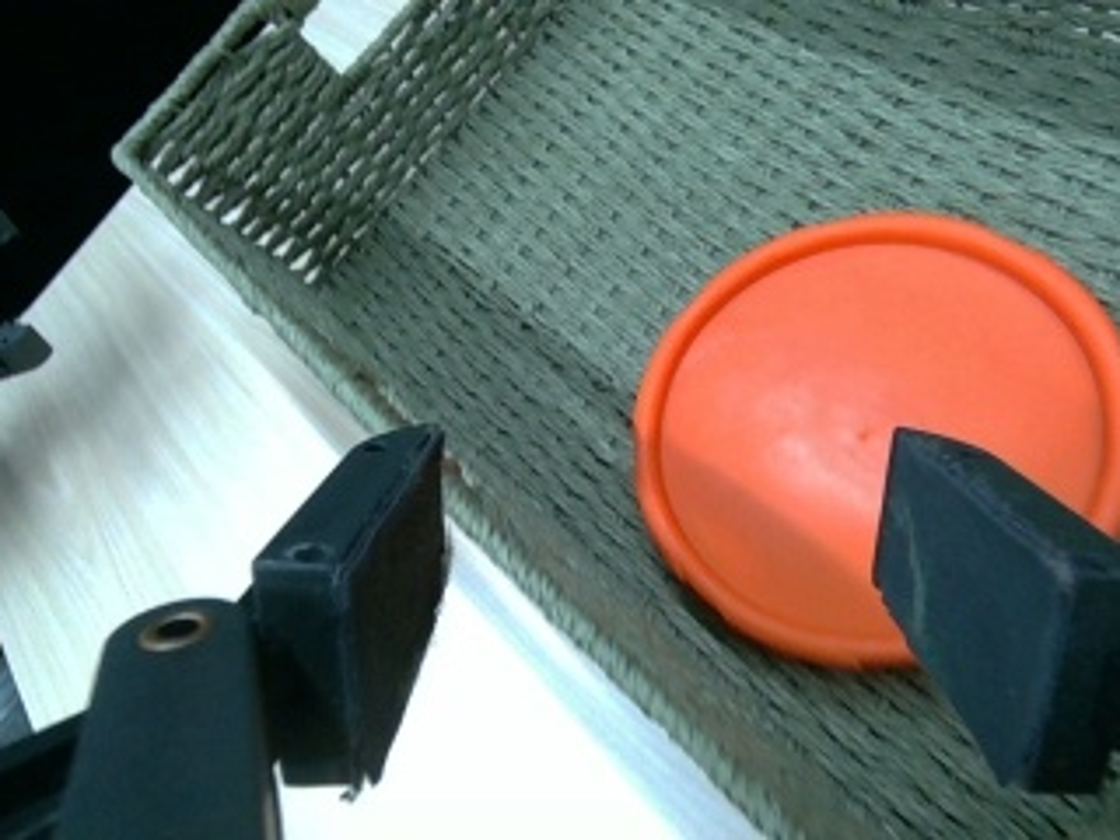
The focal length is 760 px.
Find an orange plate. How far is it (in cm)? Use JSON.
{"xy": [890, 323], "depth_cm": 24.9}
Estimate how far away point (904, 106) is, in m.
0.30
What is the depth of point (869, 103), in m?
0.30
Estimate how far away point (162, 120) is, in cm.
29.9
